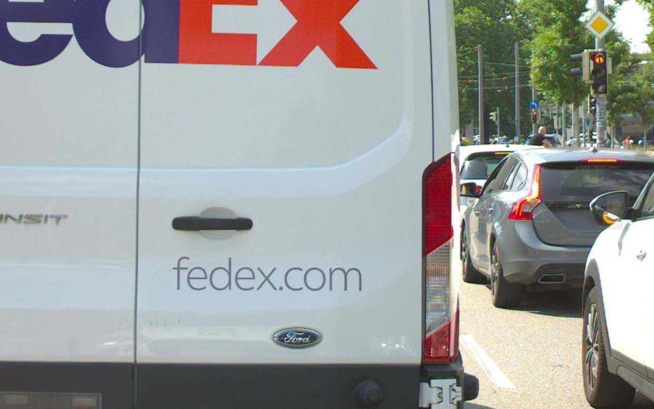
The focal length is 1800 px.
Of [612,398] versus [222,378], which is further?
[612,398]

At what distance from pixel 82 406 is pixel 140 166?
0.72m

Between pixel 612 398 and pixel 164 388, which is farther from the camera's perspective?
pixel 612 398

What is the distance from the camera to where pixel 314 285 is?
17.4 feet

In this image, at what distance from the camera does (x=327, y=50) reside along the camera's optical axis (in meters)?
5.35

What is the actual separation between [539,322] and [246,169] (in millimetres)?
10260

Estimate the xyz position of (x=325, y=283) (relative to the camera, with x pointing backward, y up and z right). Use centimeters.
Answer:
(-527, -23, 0)

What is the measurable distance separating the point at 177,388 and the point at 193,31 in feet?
3.43

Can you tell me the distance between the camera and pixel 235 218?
17.4 feet

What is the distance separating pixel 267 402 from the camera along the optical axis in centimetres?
521

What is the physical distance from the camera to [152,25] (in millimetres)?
5327

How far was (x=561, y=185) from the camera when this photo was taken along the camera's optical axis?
16.0 m

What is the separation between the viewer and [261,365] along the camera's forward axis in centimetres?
529

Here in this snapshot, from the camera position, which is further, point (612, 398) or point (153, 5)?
point (612, 398)

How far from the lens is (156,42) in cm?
533

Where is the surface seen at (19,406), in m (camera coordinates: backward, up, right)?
(-5.34, -0.60, -0.91)

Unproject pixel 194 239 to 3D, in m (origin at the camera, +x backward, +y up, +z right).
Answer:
(-5.32, -0.10, -0.39)

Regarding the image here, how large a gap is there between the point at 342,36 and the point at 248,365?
1.00 meters

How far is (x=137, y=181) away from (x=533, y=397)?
19.7 feet

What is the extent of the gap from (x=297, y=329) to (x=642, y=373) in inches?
181

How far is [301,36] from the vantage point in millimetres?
5336
